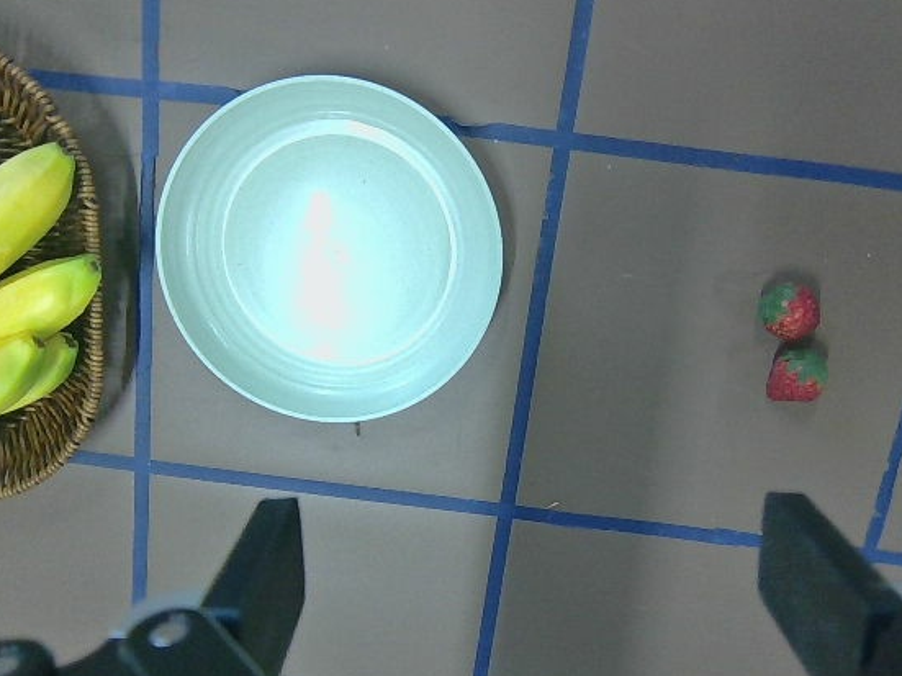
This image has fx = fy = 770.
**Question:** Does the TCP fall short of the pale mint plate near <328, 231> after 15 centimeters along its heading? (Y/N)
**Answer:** Y.

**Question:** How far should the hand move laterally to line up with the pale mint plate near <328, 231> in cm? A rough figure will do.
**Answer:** 10 centimeters left.

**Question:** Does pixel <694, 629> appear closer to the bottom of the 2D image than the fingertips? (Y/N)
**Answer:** Y.

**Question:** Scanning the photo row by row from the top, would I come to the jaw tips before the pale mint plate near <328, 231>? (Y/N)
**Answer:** N.

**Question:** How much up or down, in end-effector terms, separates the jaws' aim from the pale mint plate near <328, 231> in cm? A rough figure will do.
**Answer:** 3 centimeters up.

